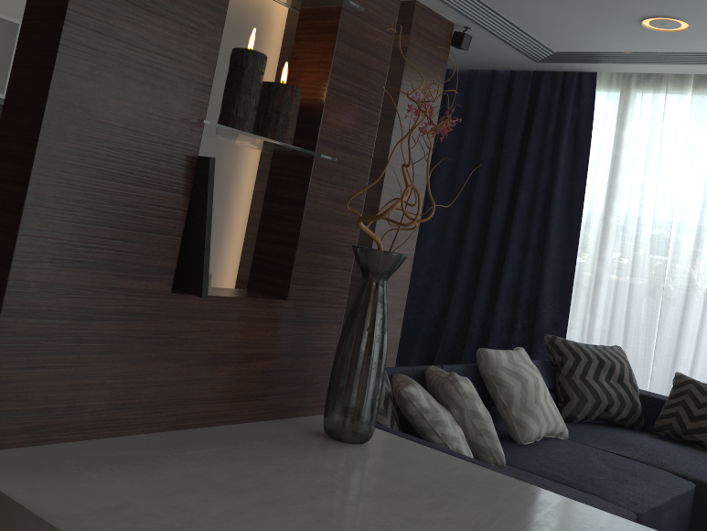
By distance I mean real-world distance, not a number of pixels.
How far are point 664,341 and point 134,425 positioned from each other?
474 centimetres

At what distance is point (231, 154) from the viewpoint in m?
5.31

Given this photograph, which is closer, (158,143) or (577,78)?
(158,143)

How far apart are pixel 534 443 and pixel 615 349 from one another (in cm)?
129

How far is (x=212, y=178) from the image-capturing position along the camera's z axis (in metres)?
1.27

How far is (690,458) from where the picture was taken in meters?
4.07

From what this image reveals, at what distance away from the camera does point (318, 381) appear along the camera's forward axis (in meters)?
1.62

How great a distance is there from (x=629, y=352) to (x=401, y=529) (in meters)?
4.74

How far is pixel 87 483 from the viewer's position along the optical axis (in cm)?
105

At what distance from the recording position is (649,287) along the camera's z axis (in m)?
5.43

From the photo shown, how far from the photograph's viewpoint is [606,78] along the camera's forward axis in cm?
572

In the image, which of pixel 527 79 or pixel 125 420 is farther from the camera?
pixel 527 79

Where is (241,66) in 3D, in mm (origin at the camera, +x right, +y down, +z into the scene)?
(-197, -345, 1379)

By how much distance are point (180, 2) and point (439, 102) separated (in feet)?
13.1

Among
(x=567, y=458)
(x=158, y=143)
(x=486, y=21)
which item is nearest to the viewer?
(x=158, y=143)

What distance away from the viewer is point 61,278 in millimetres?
1130

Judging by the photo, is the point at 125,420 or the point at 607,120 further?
the point at 607,120

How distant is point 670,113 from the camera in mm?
5423

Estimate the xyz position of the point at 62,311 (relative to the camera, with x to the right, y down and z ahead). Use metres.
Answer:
(-0.40, 0.06, 1.14)

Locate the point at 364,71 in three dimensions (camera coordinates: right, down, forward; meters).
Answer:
(0.02, -0.38, 1.57)

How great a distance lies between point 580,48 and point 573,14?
0.71 meters

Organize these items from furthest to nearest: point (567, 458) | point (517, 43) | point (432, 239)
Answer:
point (432, 239)
point (517, 43)
point (567, 458)

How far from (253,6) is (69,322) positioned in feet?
14.6
